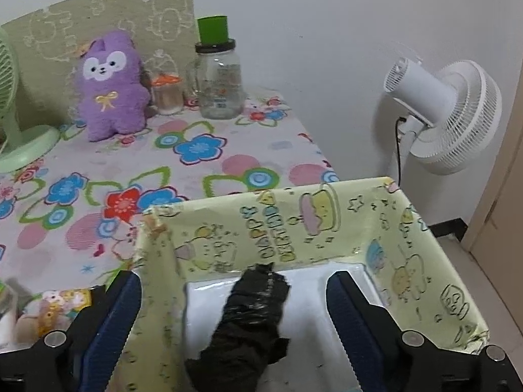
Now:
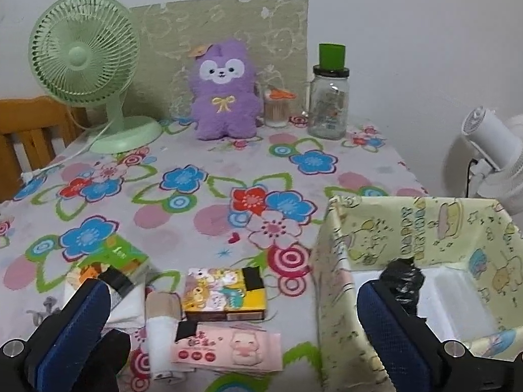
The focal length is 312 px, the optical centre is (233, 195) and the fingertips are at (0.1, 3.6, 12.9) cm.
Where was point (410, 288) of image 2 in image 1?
[265, 304]
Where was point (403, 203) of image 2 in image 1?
[242, 202]
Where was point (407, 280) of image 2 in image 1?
[260, 294]
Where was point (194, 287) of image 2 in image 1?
[46, 312]
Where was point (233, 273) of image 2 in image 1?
[81, 293]
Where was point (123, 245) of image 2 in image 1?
out of view
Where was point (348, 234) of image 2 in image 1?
[181, 246]
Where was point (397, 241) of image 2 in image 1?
[250, 245]
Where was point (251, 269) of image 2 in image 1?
[98, 288]
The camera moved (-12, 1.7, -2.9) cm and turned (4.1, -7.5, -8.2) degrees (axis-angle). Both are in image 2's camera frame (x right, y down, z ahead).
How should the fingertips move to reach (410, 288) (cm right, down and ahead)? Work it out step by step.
Match in image 1: (265, 304)
Lens distortion: too large to triangulate
Depth by eye ≈ 23.7 cm
Right of the camera ≈ 15.8 cm
Down from the camera ≈ 8.3 cm
From the fingertips = (right, down, depth) - fingertips = (15.8, 8.3, 23.7) - (0.1, 3.6, 12.9) = (15.7, 4.7, 10.8) cm
Between the fingers? no
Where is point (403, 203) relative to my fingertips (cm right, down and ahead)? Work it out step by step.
Match in image 1: (242, 202)
Lens distortion: too large to triangulate
Depth by eye ≈ 24.8 cm
Right of the camera ≈ 15.2 cm
Down from the camera ≈ 0.7 cm
From the fingertips = (right, down, depth) - fingertips = (15.2, 0.7, 24.8) - (0.1, 3.6, 12.9) = (15.1, -2.9, 11.9) cm
Between the fingers? no
